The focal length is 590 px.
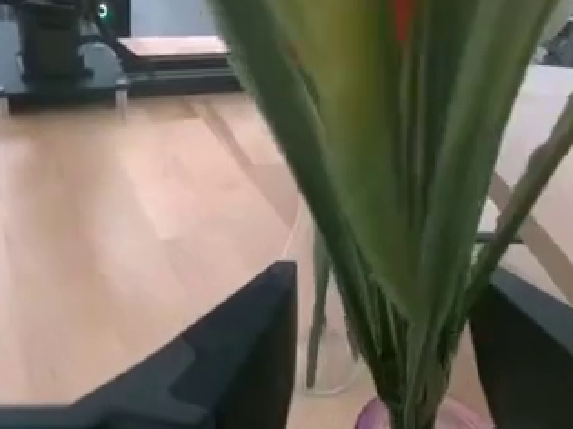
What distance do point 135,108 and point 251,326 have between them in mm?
545

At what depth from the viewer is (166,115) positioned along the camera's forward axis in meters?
0.586

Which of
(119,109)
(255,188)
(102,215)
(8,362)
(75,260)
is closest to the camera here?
(8,362)

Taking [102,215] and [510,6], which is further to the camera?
[102,215]

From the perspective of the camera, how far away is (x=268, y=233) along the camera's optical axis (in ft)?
1.444

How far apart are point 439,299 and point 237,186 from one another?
0.406 metres

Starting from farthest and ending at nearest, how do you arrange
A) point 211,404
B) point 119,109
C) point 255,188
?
point 119,109 > point 255,188 > point 211,404

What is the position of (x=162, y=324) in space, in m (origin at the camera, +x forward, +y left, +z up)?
(0.354, 0.072, -0.064)

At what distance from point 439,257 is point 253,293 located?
2.9 cm

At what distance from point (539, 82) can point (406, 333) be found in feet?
0.999

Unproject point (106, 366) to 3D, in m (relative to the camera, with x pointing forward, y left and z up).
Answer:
(0.324, 0.095, -0.081)

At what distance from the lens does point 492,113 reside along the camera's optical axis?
0.256ft

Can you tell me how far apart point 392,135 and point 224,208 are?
1.268 ft

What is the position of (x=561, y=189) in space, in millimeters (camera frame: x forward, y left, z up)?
(236, -115, 10)

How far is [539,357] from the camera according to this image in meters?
0.075

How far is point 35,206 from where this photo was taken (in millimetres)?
436

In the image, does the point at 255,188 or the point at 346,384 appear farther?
the point at 255,188

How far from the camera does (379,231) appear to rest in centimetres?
8.6

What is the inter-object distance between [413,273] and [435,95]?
2.8cm

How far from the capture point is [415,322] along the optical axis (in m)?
0.095

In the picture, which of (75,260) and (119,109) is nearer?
(75,260)

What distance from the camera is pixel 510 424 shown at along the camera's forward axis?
0.086m

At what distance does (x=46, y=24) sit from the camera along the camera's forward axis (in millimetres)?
541
